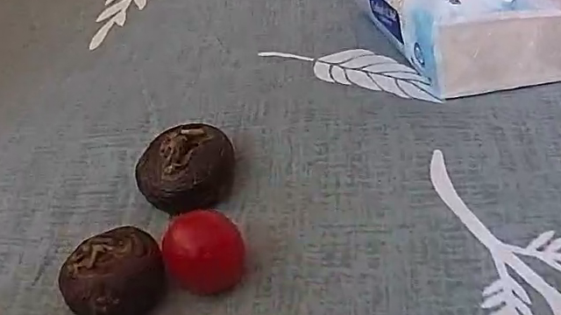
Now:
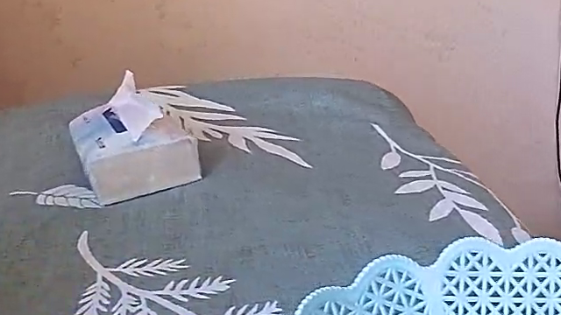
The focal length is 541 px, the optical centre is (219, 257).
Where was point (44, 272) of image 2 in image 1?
[383, 232]
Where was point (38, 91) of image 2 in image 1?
out of view
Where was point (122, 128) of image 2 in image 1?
out of view
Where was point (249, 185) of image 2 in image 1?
out of view
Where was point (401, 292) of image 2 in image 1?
out of view
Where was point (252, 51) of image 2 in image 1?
out of view
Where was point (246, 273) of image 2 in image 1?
out of view
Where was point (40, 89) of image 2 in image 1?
out of view
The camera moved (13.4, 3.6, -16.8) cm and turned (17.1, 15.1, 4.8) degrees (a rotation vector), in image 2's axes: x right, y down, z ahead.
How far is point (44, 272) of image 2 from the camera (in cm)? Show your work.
Same point in image 1: (383, 232)
Lens distortion: too large to triangulate
Estimated depth ≈ 36.6 cm
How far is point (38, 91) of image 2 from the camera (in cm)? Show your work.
Same point in image 1: out of view, so can't triangulate
Estimated depth ≈ 119.6 cm
